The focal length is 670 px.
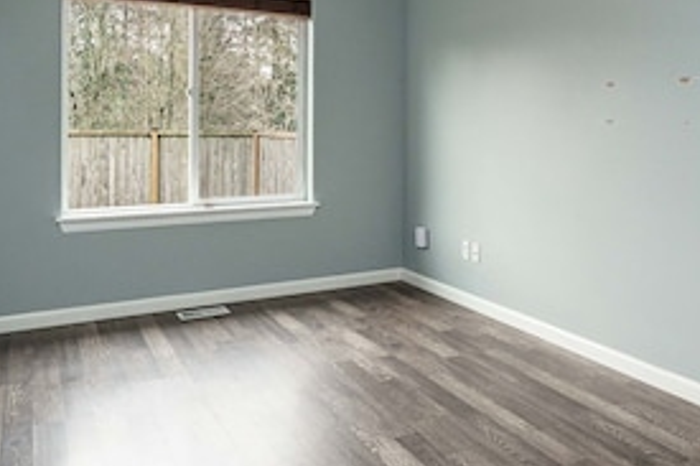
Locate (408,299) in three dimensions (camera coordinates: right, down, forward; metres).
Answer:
(0.40, 0.40, 4.46)

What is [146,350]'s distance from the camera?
11.8ft

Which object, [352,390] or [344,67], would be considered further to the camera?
[344,67]

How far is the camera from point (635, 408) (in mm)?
2750

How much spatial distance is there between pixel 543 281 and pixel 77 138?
2.77 m

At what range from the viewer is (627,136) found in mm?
2943

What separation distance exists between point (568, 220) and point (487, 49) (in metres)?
1.18

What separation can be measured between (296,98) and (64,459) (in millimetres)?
2711

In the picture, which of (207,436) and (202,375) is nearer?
(207,436)

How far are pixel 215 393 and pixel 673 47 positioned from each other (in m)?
2.44

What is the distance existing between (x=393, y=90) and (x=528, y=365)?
7.48ft

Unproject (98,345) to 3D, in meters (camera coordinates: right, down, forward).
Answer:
(-1.26, 0.53, 3.71)

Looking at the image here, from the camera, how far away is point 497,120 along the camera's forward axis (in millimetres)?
3833

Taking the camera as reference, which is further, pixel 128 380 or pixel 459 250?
pixel 459 250

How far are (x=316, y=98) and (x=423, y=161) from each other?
0.85 meters

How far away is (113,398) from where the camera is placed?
9.98 feet

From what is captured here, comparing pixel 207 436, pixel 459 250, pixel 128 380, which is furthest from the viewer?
pixel 459 250

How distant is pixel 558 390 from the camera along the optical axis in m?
2.94

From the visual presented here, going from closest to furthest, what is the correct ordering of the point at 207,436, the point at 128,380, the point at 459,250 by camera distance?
the point at 207,436
the point at 128,380
the point at 459,250

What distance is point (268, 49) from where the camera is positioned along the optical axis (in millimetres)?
4449

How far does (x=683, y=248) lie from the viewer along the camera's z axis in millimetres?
2738

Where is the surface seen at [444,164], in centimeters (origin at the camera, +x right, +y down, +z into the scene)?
(64, -47, 439)

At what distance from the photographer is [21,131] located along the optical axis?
383 centimetres
